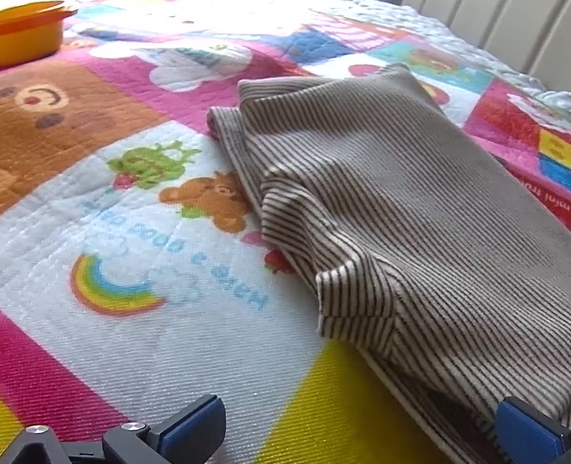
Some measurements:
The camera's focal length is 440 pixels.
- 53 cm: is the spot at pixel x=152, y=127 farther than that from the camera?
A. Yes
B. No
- B
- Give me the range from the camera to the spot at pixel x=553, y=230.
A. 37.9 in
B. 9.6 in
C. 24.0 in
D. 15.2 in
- B
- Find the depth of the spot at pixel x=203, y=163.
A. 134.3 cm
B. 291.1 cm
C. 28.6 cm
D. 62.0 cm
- C
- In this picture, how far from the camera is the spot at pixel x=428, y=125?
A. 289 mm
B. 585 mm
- A
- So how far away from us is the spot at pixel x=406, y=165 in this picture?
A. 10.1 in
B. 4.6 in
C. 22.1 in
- A
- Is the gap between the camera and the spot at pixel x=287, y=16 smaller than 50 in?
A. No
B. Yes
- B
